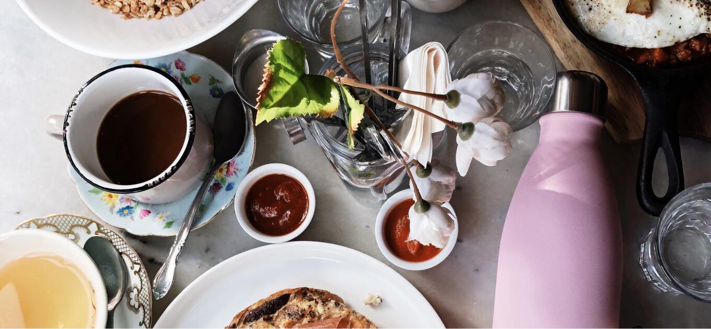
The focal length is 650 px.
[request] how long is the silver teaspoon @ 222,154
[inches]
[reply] roughly 6.3 in
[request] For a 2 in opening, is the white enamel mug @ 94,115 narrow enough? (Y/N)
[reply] N
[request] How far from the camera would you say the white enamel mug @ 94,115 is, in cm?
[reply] roughly 46.3 cm
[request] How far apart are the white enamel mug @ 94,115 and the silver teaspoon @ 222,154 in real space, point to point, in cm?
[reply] roughly 9.4 cm
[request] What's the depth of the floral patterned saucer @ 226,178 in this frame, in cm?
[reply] roughly 49.1 cm
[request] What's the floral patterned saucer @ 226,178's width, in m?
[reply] roughly 0.139 m
